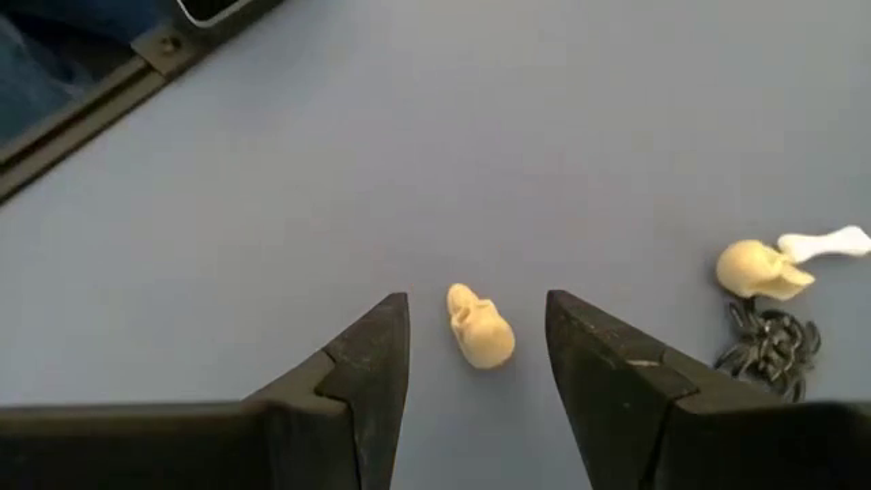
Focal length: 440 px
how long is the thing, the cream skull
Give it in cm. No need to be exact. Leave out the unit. 3
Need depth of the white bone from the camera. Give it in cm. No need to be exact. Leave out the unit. 14
